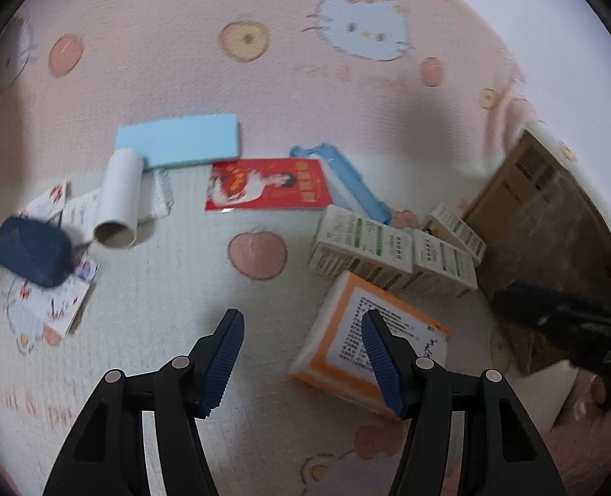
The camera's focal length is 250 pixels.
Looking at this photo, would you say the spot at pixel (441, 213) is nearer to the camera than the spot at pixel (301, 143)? Yep
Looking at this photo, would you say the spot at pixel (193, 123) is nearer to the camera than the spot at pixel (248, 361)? Nope
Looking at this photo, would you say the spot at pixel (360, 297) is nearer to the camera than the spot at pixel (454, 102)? Yep
